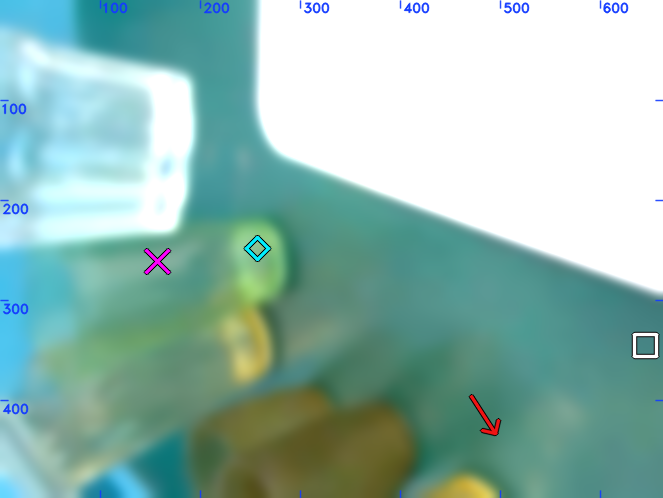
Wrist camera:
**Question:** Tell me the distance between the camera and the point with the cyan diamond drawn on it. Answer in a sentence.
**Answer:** The point with the cyan diamond drawn on it sits about 44.7 cm away.

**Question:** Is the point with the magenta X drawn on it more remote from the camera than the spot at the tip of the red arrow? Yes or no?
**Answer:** yes

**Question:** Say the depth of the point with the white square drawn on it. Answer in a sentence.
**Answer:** It's about 23.6 cm away.

